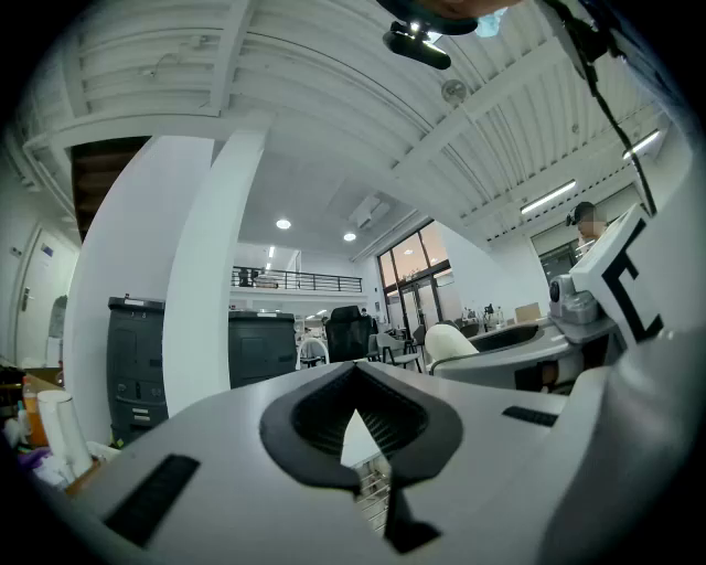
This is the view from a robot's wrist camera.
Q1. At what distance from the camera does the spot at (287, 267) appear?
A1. About 674.4 centimetres

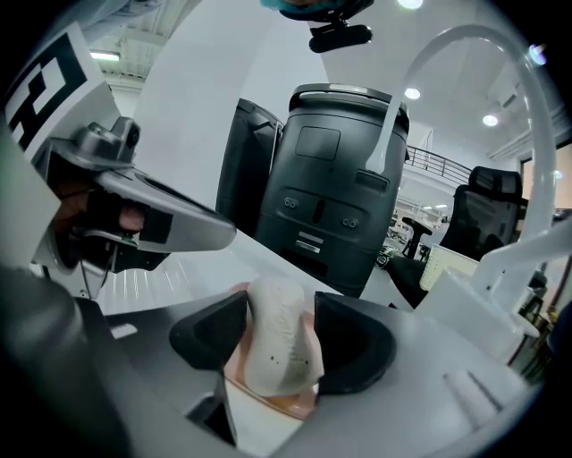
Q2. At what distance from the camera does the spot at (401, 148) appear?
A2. About 35.6 centimetres

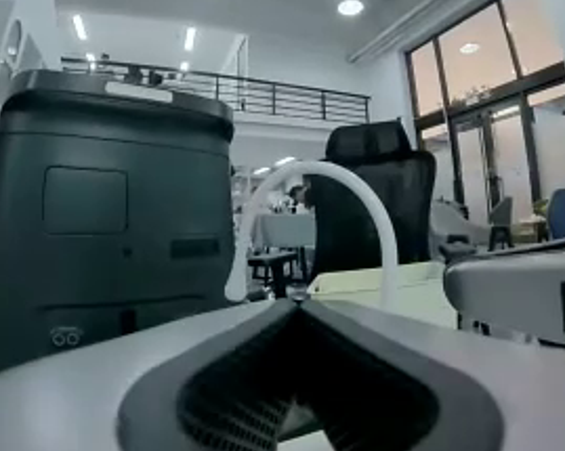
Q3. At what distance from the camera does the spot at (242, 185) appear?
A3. About 596.8 centimetres

